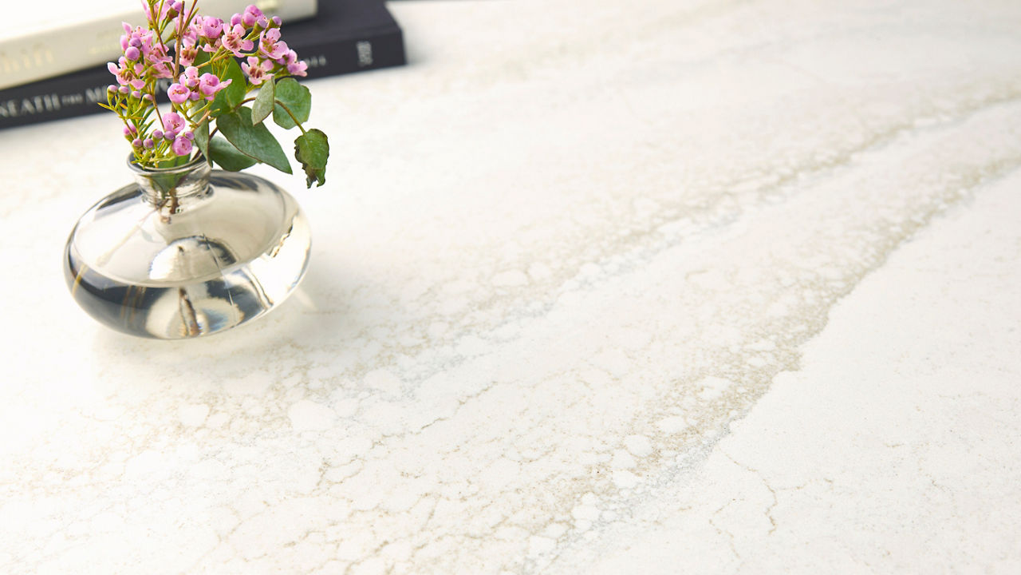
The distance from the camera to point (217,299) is 534 mm.
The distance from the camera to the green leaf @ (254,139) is 498 mm.
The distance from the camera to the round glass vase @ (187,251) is 530 mm.
